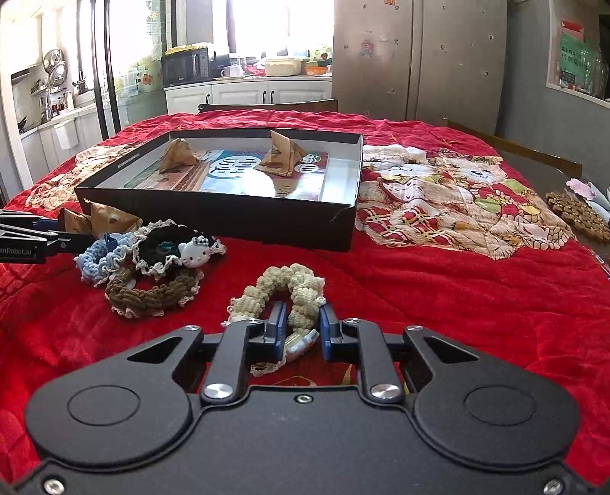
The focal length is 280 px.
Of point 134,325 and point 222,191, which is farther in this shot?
point 222,191

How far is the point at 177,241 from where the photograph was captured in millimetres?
206

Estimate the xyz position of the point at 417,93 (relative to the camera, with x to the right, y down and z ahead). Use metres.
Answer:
(0.575, -0.743, 1.218)

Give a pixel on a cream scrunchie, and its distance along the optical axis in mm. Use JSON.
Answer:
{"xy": [282, 282], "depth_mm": 156}

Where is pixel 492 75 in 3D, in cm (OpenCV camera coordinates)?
(97.2, -84.4, 103.6)

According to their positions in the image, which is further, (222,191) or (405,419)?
(222,191)

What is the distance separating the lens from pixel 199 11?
5.716 feet

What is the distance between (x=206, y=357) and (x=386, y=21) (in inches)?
60.22

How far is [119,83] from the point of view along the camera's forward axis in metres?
1.52

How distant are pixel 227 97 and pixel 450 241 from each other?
6.561ft

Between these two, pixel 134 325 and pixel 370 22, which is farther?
pixel 370 22

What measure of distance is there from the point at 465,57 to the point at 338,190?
4.504 feet

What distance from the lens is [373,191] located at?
1.017 ft

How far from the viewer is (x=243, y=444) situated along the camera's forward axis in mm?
40

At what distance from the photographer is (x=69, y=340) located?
136mm

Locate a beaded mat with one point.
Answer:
(576,213)

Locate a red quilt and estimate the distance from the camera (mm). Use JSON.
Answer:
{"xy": [458, 305], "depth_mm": 174}

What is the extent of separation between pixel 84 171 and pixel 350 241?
0.51m

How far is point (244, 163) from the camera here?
371mm

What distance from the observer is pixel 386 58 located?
1158 mm
